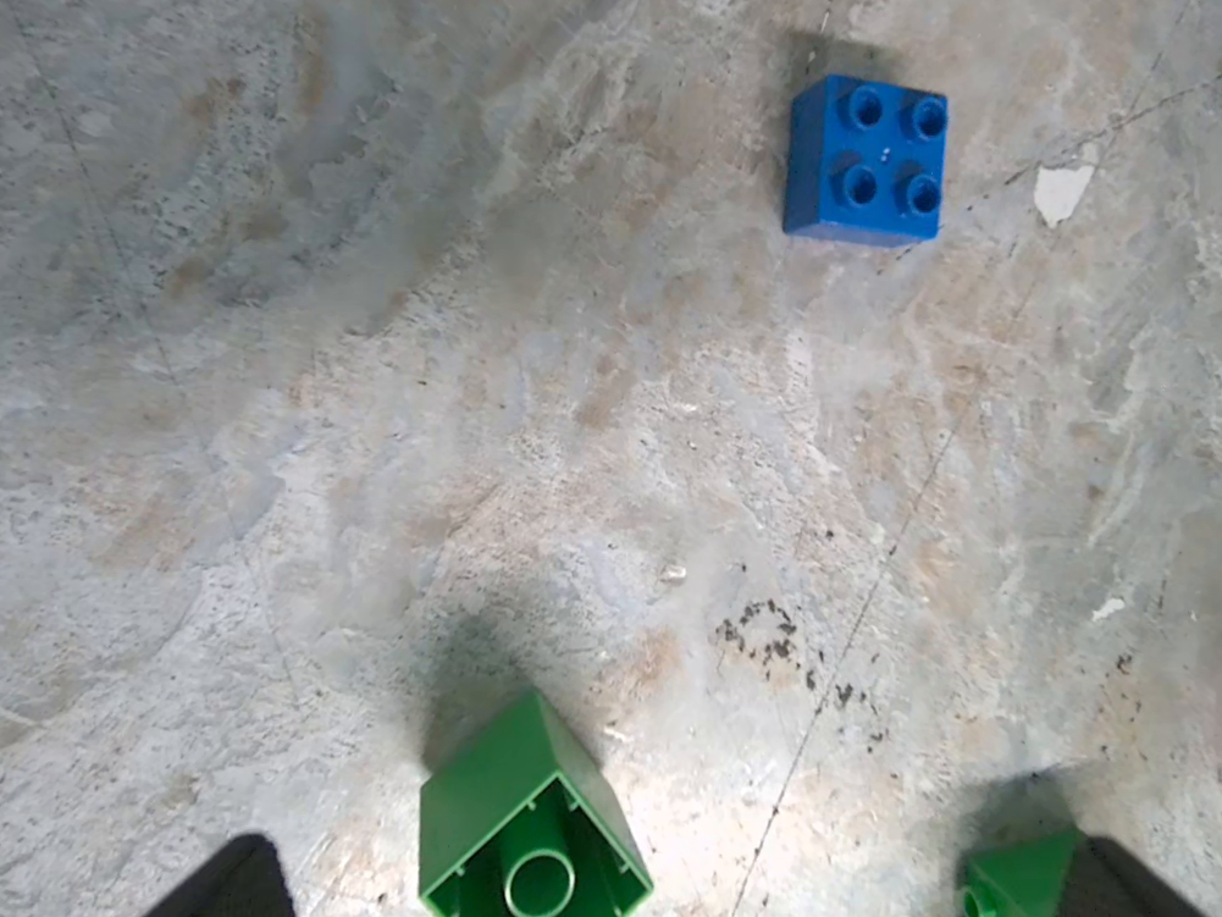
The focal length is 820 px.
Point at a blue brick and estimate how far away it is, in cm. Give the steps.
Location: (871, 128)
Endpoints: (789, 155), (943, 166)
Size in pixels = √((943 - 789)² + (166 - 155)²) = 154 px
Actual size ≈ 3.6 cm
Depth = focal length · actual size / size in pixels = 820 · 3.6 / 154 = 19.2 cm
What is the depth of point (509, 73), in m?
0.186
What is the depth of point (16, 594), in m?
0.164
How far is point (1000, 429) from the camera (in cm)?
22.6
